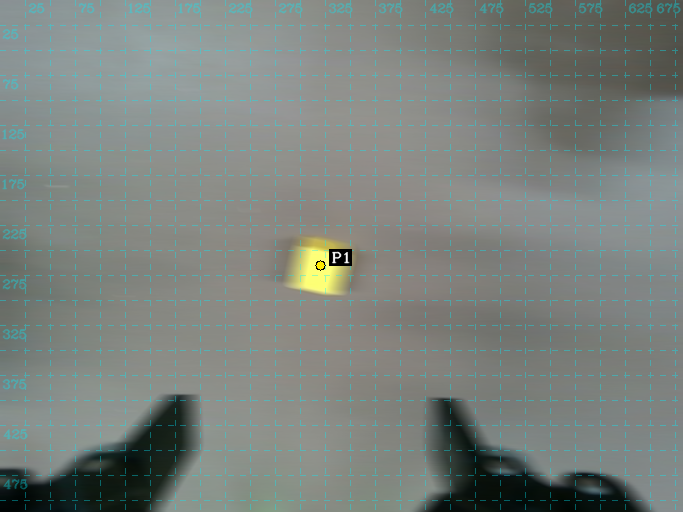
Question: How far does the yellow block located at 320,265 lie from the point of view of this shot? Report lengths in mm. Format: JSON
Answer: {"estimate_mm": 457}

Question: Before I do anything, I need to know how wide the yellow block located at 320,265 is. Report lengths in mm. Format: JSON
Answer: {"estimate_mm": 53}

